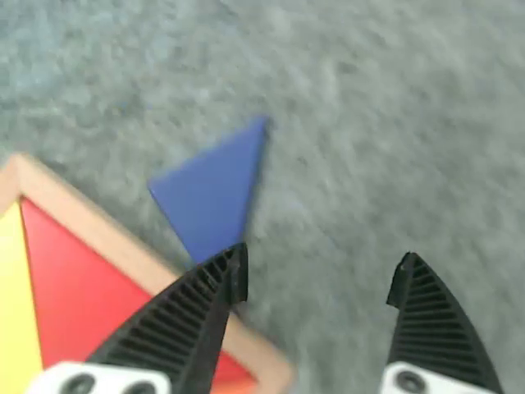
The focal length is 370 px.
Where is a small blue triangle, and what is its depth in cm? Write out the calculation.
Position in the image: (203, 197)
Opposite edges: (206, 151), (246, 220)
Apparent span = sqrt((246 - 206)^2 + (220 - 151)^2) = 80 px
Actual span ≈ 2.8 cm
Distance = focal length * actual span / apparent span = 370 * 2.8 / 80 = 12.9 cm
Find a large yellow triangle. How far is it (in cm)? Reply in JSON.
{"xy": [20, 360], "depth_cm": 12.5}
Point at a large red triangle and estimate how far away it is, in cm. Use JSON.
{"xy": [84, 297], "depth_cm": 12.3}
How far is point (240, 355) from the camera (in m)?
0.132
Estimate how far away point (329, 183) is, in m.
0.143
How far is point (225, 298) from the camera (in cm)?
11.0
